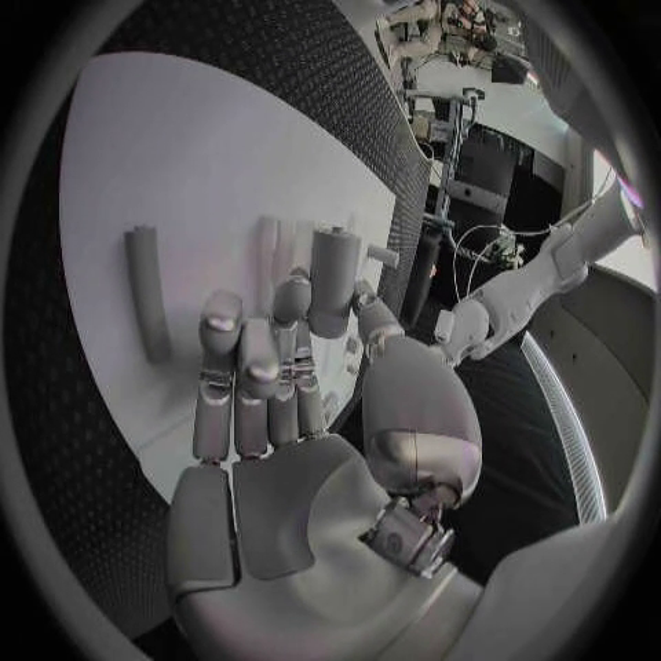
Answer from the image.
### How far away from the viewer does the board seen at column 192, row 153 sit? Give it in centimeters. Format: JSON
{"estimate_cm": 5.9}

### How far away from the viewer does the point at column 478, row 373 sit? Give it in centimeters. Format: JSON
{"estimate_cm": 147.5}

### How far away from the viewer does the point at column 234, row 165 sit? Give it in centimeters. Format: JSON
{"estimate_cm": 7.9}

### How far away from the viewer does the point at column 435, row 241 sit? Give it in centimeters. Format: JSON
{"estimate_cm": 108.5}

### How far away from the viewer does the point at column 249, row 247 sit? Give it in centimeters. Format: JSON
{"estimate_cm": 10.7}

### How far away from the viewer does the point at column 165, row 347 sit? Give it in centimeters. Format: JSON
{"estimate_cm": 8.0}

